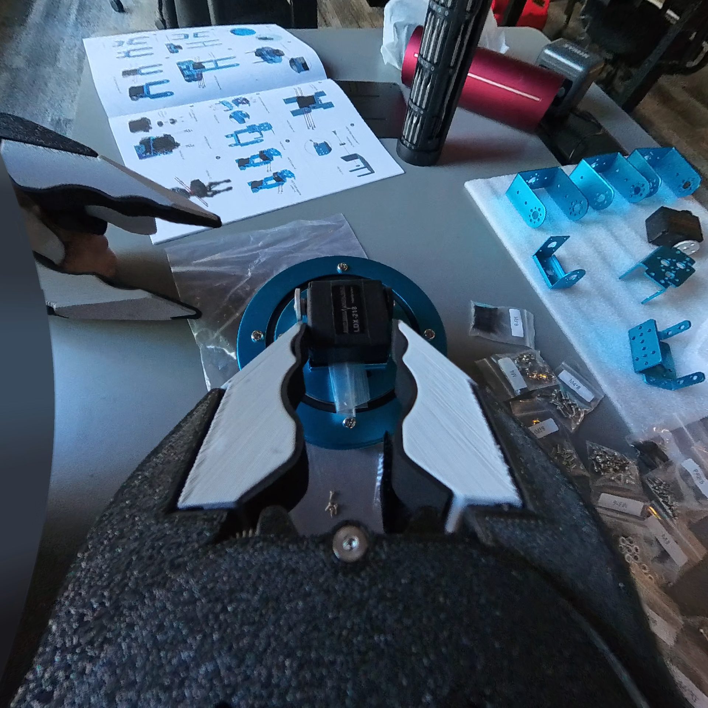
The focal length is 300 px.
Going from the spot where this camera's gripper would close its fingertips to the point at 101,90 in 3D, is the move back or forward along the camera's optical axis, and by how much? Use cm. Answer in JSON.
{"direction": "forward", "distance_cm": 20.4}

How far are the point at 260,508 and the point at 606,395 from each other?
30.0 centimetres

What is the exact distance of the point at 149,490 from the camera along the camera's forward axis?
0.064 meters

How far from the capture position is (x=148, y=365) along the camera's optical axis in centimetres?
23.3

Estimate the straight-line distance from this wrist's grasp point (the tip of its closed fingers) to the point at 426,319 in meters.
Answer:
0.054

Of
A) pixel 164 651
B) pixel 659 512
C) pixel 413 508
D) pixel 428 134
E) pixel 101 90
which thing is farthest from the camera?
pixel 101 90

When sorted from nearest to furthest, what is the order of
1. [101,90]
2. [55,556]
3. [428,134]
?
1. [55,556]
2. [428,134]
3. [101,90]

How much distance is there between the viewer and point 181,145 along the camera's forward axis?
13.37 inches

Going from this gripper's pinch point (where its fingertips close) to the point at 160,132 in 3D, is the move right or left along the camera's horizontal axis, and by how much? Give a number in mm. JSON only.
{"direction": "left", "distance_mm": 223}

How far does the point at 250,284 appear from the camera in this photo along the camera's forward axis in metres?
0.268

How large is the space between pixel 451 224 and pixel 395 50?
32.1 centimetres

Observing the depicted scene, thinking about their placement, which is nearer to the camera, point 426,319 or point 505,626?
point 505,626

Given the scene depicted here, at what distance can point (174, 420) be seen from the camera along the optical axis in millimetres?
217

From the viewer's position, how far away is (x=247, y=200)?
31.5 cm

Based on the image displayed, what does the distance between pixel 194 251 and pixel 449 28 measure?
300mm

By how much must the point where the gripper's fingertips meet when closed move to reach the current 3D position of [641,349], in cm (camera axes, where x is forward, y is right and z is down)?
(10.3, 24.8, 1.1)

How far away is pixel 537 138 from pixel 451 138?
125 millimetres

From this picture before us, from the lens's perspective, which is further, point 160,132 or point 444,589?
point 160,132

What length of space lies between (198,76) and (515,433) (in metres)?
0.541

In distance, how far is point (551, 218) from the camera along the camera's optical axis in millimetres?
334

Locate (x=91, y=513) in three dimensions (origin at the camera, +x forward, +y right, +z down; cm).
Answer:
(18.9, -16.7, 10.2)

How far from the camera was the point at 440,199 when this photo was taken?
0.341m

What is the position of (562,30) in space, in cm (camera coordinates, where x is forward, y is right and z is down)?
(234.5, 164.6, -255.8)

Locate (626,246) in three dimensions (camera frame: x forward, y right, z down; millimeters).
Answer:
(325, 298, -118)

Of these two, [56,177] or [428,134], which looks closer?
[56,177]

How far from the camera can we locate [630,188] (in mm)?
353
